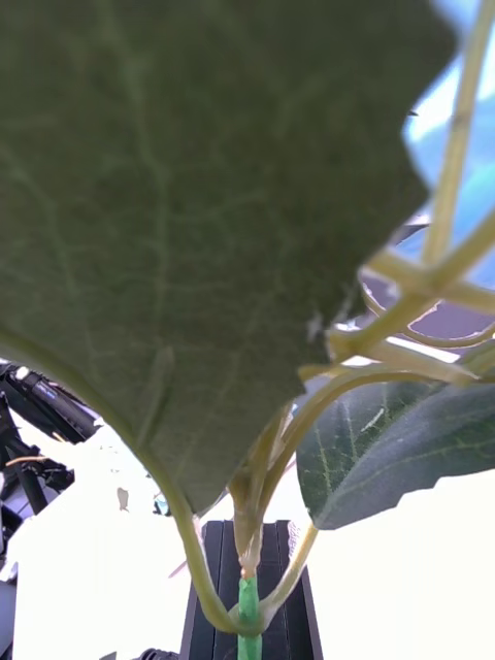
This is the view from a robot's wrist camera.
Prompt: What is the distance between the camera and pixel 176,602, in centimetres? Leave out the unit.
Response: 49.5

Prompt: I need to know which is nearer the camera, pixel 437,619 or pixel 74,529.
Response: pixel 437,619

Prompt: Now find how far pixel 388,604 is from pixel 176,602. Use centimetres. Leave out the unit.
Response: 26.1

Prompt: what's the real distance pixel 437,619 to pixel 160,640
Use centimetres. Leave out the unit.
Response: 31.3

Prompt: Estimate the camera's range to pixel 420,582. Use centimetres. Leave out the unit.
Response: 37.2

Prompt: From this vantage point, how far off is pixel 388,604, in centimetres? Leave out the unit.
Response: 37.2

